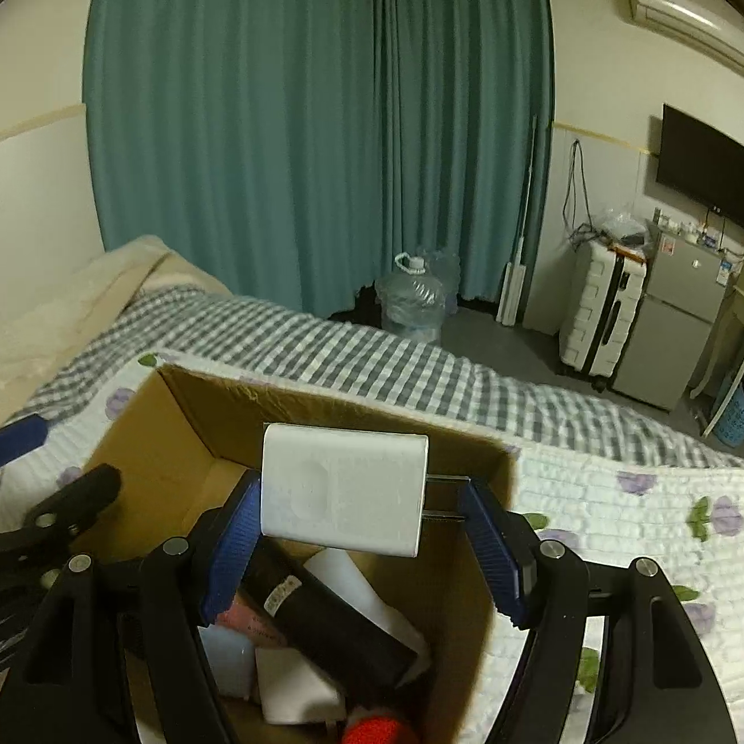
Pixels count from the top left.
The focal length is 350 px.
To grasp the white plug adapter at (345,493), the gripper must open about 2.0 inches.
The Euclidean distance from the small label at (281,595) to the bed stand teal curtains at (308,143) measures 61.0 inches.
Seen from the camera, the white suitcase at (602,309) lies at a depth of 48.1 inches.
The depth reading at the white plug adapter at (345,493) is 4.0 inches.
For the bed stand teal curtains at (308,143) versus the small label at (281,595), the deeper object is the bed stand teal curtains.
